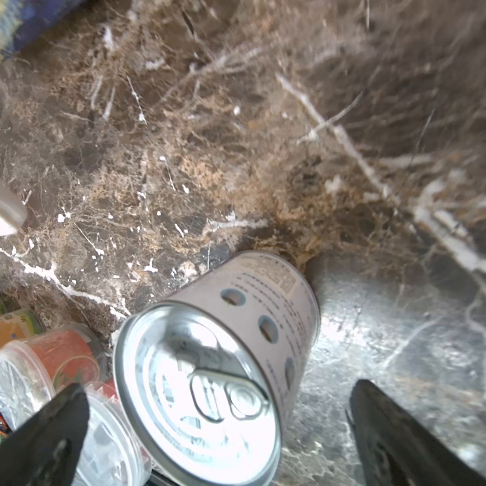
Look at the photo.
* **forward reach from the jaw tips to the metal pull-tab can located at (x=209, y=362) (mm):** 6
